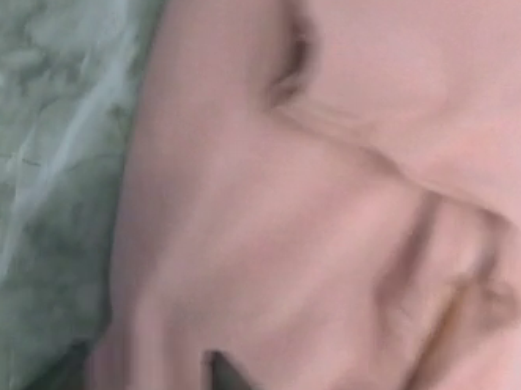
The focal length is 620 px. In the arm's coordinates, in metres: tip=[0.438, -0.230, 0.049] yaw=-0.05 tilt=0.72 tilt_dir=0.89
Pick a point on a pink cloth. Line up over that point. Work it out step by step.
Pink cloth: at (405, 143)
Spot straight below the gripper: (110, 328)
Gap right in the image ≈ 0.086 m
Gap up in the image ≈ 0.048 m
Image right, in the arm's axes = (cos(yaw), sin(yaw)) = (cos(-0.05), sin(-0.05)) = (0.999, -0.050)
Image up, in the arm's axes = (-sin(yaw), cos(yaw)) = (0.050, 0.999)
Move = gap right × image right + gap up × image up = 0.086 × (0.999, -0.050) + 0.048 × (0.050, 0.999) = (0.088, 0.044) m
Target = tip + move = (0.438, -0.230) + (0.088, 0.044) = (0.526, -0.186) m
Distance to move = √(0.088² + 0.044²) = 0.098 m
Lined up to begin with (within 0.02 m)? 0.098 ≥ 0.02, so no
